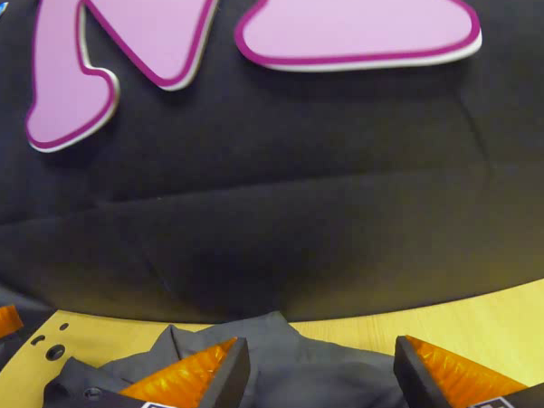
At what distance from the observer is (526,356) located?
18.7cm

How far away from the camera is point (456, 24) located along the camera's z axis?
0.128 m

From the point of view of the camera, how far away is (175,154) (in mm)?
213

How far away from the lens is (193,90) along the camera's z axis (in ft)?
0.591

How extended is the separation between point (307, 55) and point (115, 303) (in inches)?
17.59

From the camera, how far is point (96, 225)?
10.64 inches

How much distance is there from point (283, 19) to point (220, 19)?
0.134 feet

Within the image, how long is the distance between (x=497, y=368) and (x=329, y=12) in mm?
404

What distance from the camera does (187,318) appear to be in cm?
38.4

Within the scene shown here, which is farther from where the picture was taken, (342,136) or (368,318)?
(368,318)

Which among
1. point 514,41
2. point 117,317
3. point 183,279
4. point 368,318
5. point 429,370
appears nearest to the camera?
point 429,370

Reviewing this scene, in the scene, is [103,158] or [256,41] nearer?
[256,41]

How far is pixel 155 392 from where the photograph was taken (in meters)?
0.084

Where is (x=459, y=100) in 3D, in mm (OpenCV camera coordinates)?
(130, -88, 165)

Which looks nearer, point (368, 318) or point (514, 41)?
point (514, 41)

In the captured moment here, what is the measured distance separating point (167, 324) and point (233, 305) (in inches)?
6.59

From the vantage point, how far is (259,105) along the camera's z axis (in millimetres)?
186

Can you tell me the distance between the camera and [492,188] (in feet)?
0.668

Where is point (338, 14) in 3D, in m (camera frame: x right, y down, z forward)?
(0.035, -0.134, 0.141)

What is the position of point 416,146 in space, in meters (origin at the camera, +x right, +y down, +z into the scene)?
(0.105, -0.050, 0.192)

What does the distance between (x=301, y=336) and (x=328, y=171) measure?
0.247 meters

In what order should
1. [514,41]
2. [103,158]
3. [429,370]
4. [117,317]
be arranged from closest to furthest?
1. [429,370]
2. [514,41]
3. [103,158]
4. [117,317]

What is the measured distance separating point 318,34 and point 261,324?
362 mm
